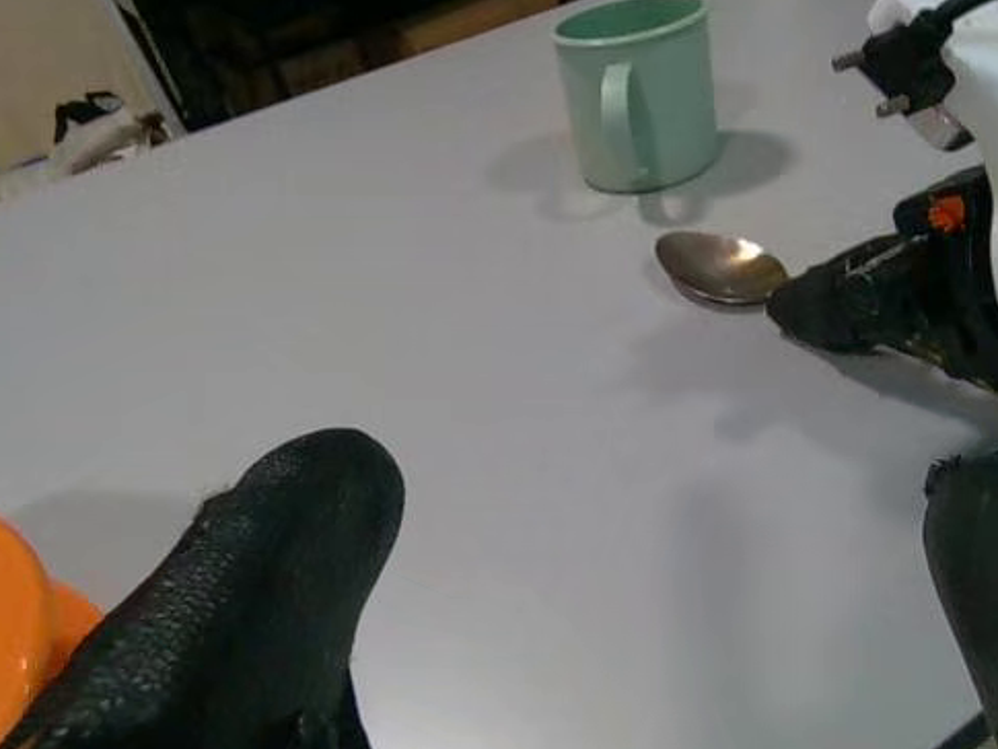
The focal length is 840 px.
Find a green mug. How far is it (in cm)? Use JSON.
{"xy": [634, 56], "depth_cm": 39.2}
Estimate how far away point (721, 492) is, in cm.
26.2
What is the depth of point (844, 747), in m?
0.194
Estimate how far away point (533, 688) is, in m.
0.223
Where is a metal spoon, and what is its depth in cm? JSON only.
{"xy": [717, 270], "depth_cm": 35.8}
